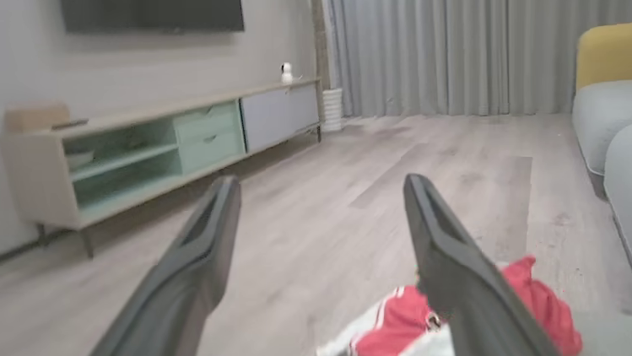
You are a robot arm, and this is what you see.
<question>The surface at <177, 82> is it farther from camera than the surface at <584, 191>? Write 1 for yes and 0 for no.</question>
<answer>1</answer>
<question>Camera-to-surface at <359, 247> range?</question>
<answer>The photo places the surface at <359, 247> at a depth of 150 centimeters.</answer>
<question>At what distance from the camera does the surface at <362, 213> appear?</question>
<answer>Along the camera's viewing axis, the surface at <362, 213> is 180 centimeters out.</answer>
